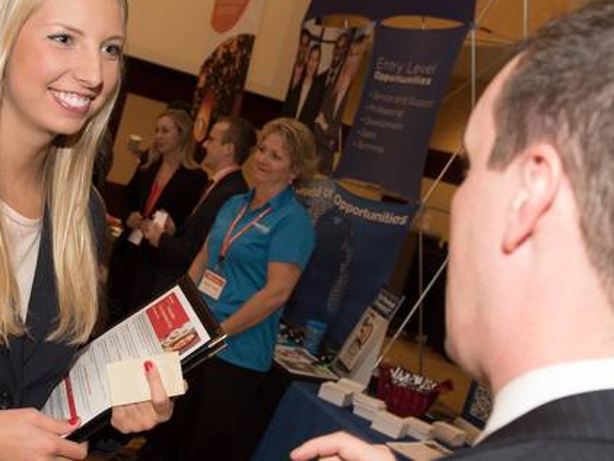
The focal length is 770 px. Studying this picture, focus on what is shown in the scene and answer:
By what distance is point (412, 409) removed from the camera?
9.89ft

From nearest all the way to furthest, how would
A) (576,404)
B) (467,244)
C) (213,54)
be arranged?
(576,404), (467,244), (213,54)

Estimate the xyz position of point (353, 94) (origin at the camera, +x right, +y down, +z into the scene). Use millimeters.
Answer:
(632, -1846, 10375)

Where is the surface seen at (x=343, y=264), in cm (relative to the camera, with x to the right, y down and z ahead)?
(19, 18, 407)

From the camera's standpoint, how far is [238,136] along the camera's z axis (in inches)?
176

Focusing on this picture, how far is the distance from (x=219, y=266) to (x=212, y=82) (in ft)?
12.5

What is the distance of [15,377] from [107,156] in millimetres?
2471

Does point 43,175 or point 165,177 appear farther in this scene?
point 165,177

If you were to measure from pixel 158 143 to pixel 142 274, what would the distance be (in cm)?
94

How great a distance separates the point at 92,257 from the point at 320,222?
2.68 meters

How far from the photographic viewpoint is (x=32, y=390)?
1583 millimetres

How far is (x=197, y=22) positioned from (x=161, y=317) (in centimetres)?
693

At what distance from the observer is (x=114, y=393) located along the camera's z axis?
147cm

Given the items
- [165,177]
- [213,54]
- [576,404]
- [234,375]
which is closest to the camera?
[576,404]

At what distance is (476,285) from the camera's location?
2.58 ft

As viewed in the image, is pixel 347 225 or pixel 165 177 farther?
pixel 165 177

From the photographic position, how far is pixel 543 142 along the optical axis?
716 millimetres

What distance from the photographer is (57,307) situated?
5.31 ft

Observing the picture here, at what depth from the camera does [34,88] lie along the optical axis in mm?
1553

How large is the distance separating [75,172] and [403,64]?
99.9 inches

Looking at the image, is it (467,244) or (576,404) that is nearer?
(576,404)

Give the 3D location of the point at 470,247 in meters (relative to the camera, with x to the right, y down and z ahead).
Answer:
(0.17, 0.02, 0.79)

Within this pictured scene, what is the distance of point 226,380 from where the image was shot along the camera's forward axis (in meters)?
3.46
